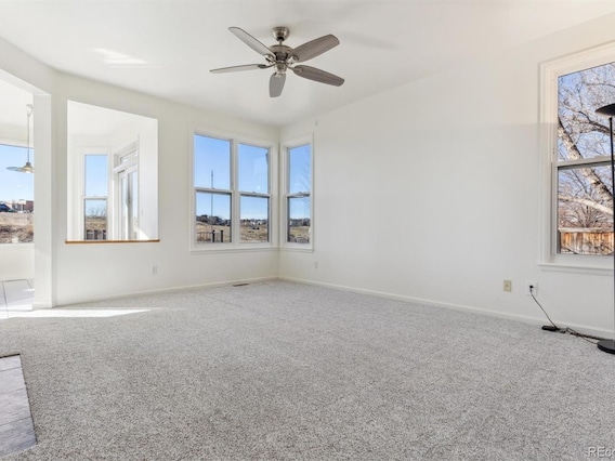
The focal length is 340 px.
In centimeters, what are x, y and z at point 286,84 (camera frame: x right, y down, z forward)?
(-26, -180, 422)

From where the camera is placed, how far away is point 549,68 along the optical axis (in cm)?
311

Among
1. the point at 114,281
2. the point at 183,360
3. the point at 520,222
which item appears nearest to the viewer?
the point at 183,360

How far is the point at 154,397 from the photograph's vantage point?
1.84 meters

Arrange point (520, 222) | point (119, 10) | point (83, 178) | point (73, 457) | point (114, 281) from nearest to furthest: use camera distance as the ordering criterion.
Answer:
1. point (73, 457)
2. point (119, 10)
3. point (520, 222)
4. point (114, 281)
5. point (83, 178)

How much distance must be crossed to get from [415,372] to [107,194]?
6564 mm

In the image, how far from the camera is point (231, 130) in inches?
217

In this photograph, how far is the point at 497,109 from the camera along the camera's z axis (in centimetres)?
344

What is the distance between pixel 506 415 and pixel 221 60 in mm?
3797

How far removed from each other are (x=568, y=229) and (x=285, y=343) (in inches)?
108

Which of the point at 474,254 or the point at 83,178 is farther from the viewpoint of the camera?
the point at 83,178

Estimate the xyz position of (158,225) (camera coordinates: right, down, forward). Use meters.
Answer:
(-2.07, -0.07, 4.77)

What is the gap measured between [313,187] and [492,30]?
309cm

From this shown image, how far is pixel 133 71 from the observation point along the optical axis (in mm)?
3887

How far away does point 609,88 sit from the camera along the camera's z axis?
113 inches

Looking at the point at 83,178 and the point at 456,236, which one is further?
the point at 83,178

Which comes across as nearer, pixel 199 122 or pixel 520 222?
pixel 520 222

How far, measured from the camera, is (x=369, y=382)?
78.8 inches

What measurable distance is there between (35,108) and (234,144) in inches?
101

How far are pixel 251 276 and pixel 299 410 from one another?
4138 millimetres

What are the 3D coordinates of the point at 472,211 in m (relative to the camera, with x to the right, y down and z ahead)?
(1.78, -0.20, 3.65)

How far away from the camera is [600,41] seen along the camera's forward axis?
2839 mm

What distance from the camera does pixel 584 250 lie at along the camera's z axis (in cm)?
303
